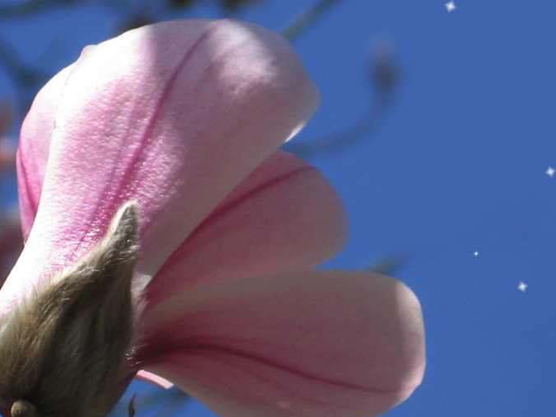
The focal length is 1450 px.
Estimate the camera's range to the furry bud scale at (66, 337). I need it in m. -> 0.20
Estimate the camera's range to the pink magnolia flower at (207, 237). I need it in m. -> 0.23
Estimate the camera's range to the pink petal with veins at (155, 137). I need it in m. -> 0.22
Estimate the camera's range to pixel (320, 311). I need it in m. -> 0.22
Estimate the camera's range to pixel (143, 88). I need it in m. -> 0.22
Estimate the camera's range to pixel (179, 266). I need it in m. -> 0.23
